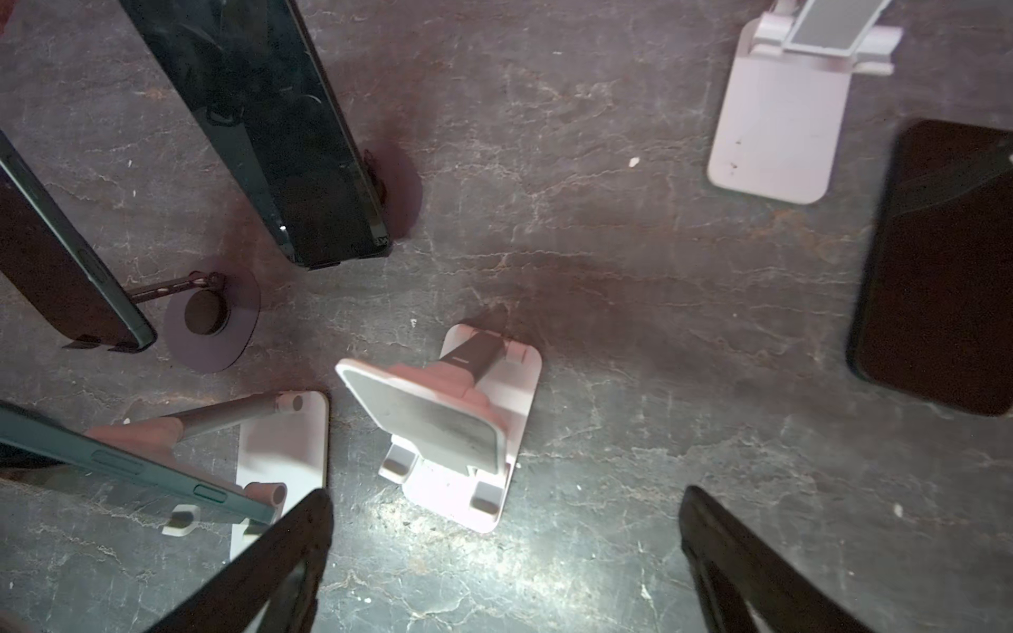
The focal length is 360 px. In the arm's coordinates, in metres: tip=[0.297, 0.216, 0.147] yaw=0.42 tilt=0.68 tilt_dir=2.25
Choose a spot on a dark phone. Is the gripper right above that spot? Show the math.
Dark phone: at (909, 339)
Spot straight below the gripper: (540, 434)
Offset right in the image ≈ 0.201 m
Offset up in the image ≈ 0.050 m
Image right, in the arm's axes = (cos(yaw), sin(yaw)) = (cos(0.42), sin(0.42)) = (0.913, 0.408)
Image up, in the arm's axes = (-sin(yaw), cos(yaw)) = (-0.408, 0.913)
Move = offset right × image right + offset up × image up = 0.201 × (0.913, 0.408) + 0.050 × (-0.408, 0.913) = (0.163, 0.128) m
New position = tip + move = (0.297, 0.216) + (0.163, 0.128) = (0.460, 0.344) m
Length of the move = √(0.163² + 0.128²) = 0.207 m
Lined up (within 0.02 m)? 0.207 ≥ 0.02, so no
